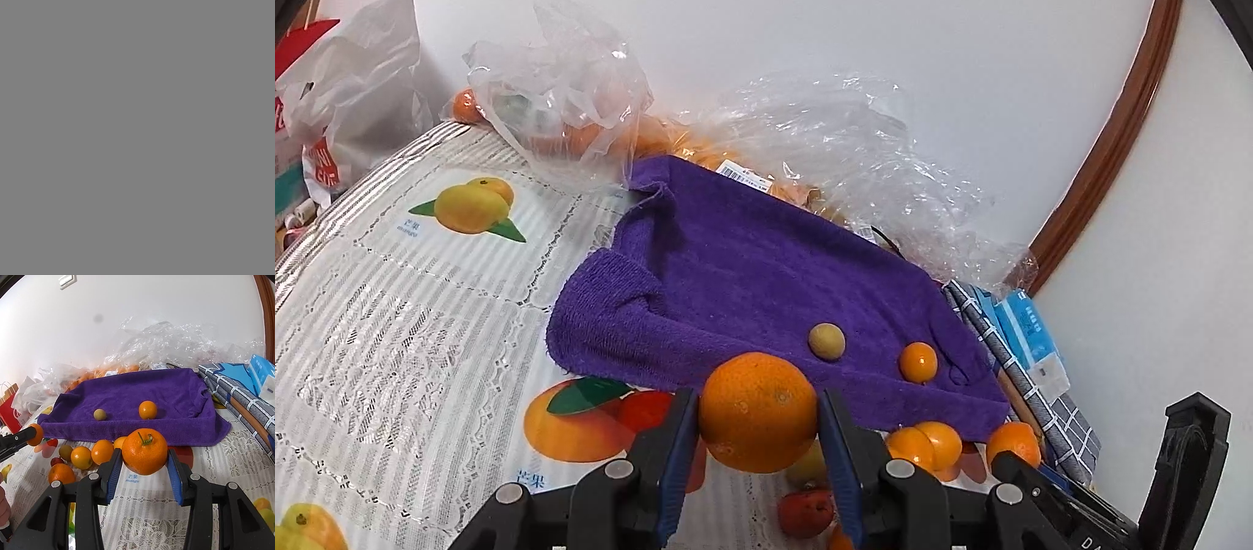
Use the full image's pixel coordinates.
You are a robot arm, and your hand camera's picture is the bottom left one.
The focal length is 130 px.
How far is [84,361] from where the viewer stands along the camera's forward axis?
50.3 cm

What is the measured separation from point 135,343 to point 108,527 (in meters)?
0.49

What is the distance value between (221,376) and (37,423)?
408 mm

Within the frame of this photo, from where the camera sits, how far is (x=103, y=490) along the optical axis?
0.07m

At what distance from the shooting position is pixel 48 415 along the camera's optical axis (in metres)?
0.25

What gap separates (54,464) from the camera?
16.1 centimetres

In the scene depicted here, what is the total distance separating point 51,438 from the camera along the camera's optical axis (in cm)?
24.2

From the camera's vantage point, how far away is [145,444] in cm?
10.2

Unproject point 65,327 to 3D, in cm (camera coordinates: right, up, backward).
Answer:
(-32.0, 37.8, -41.8)

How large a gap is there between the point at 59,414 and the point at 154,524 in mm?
296

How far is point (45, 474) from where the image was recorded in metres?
0.17

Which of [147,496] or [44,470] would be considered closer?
[147,496]

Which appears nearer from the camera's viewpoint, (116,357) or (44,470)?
(44,470)

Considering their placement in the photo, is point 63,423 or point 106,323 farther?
point 106,323

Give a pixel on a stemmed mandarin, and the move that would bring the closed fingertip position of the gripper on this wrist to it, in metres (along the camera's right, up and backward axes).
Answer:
(144,451), offset (-0.002, 0.012, 0.027)

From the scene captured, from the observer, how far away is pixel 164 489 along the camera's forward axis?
126mm

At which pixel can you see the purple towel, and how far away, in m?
(133, 393), 0.312 m

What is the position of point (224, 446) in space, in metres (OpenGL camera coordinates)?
(0.121, -0.046, -0.148)

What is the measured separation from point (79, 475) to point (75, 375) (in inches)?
14.94
